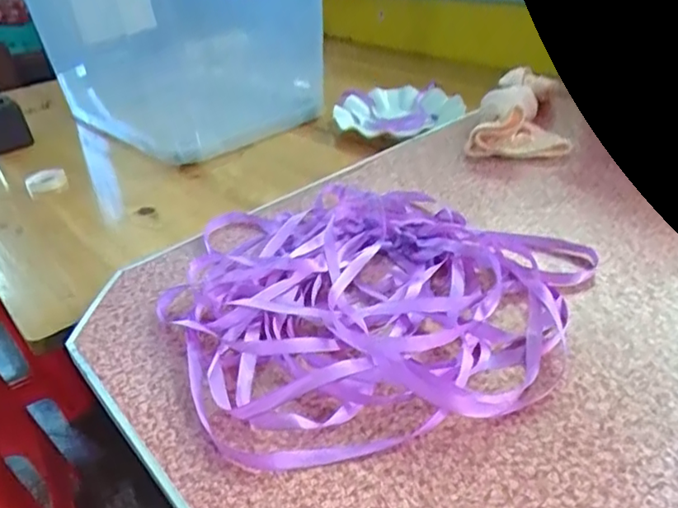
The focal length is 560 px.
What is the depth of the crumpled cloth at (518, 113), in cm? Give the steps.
Edge pixels: (464, 146), (572, 146)
Real size: about 12.6 cm
Size in the image = 572 - 464 = 108 px
Depth = focal length * real size / size in the image = 560 * 12.6 / 108 = 65.3 cm
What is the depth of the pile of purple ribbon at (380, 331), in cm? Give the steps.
Edge pixels: (189, 367), (598, 257)
Real size: about 32.0 cm
Size in the image = sqrt((598 - 189)^2 + (367 - 257)^2) = 424 px
Depth = focal length * real size / size in the image = 560 * 32.0 / 424 = 42.3 cm
